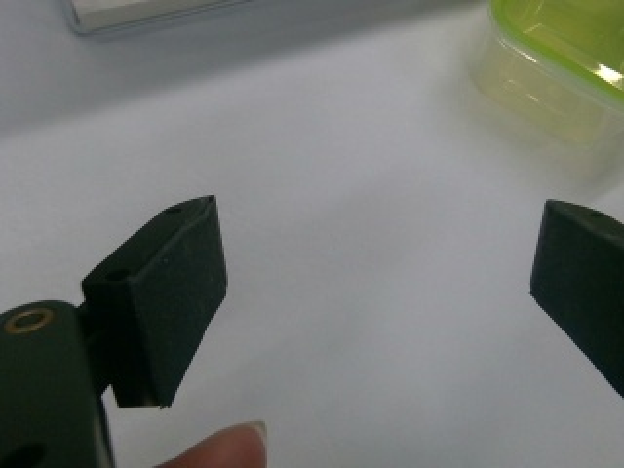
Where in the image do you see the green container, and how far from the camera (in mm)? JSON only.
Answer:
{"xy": [599, 49], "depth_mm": 212}

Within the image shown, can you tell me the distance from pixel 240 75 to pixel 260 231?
8.9 centimetres

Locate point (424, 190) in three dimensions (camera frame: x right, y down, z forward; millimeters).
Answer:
(57, -22, 211)

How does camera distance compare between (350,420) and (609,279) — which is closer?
(609,279)

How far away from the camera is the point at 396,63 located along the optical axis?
24.4 cm

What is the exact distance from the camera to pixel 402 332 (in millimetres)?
180

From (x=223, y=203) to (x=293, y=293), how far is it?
0.169 ft

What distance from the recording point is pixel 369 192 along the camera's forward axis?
8.12 inches

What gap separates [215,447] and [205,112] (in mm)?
149

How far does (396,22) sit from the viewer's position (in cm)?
25.7

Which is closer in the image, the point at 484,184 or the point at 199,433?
the point at 199,433

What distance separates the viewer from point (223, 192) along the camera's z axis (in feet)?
0.642

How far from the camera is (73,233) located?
0.589ft

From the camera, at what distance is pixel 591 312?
0.084 m

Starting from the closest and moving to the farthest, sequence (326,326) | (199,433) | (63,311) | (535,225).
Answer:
(63,311) < (199,433) < (326,326) < (535,225)

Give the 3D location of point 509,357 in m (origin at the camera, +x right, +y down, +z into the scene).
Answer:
(0.089, 0.056, 0.181)

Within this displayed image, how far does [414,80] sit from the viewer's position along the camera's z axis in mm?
240

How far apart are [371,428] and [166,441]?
0.246 ft
